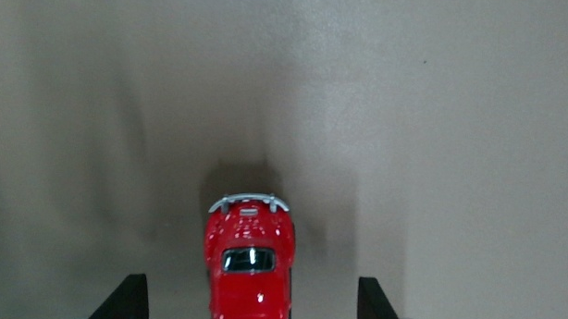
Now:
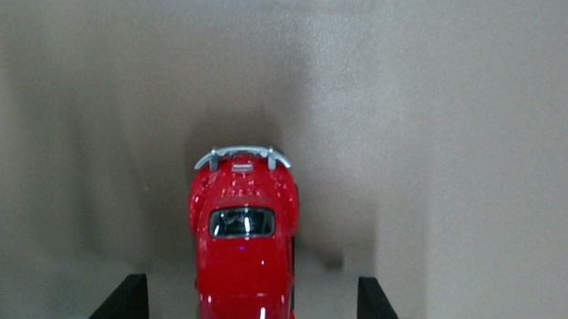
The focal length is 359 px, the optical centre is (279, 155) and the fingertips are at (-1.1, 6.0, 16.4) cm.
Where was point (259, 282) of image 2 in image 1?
[262, 308]
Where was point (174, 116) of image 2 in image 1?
[190, 163]
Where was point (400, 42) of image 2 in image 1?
[381, 105]
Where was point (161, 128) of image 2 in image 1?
[179, 173]
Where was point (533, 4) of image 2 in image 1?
[493, 73]
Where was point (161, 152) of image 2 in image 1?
[179, 192]
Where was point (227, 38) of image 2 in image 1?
[232, 99]
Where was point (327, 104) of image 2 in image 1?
[319, 155]
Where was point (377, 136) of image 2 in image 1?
[362, 181]
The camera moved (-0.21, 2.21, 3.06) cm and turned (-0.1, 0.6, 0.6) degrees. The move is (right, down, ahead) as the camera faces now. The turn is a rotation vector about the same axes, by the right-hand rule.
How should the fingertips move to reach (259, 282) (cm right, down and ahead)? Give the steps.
Match in image 1: (262, 308)
Lens distortion: small
Corrected for the turn = (262, 308) rotated by (0.1, -0.6, -0.6) degrees = (260, 308)
Shift in y = 308 - 282 = 26 px
Pixels from centre = 308 - 155 = 153 px
Depth = (focal length * move down - pixels from centre * move ahead) / shift = (359 * 2.21 - 153 * 3.06) / 26 = (793.39 - 468.18) / 26 = 325.21 / 26 = 12.5 cm
Right of the camera = (x - centre x) * depth / focal length = (259 - 279) * 12.5 / 359 = -0.7 cm
Down from the camera = (y - centre y) * depth / focal length = (282 - 155) * 12.5 / 359 = 4.4 cm
Offset = (right, down, depth) - fingertips = (-0.7, 4.4, 12.5) - (-1.1, 6.0, 16.4) = (0.4, -1.6, -3.9) cm
Between the fingers? no
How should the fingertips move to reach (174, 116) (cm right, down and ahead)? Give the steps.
Match in image 1: (190, 163)
Lens distortion: small
Corrected for the turn = (190, 163) rotated by (0.1, -0.6, -0.6) degrees = (186, 163)
Shift in y = 163 - 116 = 47 px
Pixels from centre = 163 - 155 = 8 px
Depth = (focal length * move down - pixels from centre * move ahead) / shift = (359 * 2.21 - 8 * 3.06) / 47 = (793.39 - 24.48) / 47 = 768.91 / 47 = 16.4 cm
Right of the camera = (x - centre x) * depth / focal length = (174 - 279) * 16.4 / 359 = -4.8 cm
Down from the camera = (y - centre y) * depth / focal length = (116 - 155) * 16.4 / 359 = -1.8 cm
Offset = (right, down, depth) - fingertips = (-4.8, -1.8, 16.4) - (-1.1, 6.0, 16.4) = (-3.7, -7.8, 0.0) cm
Between the fingers? no
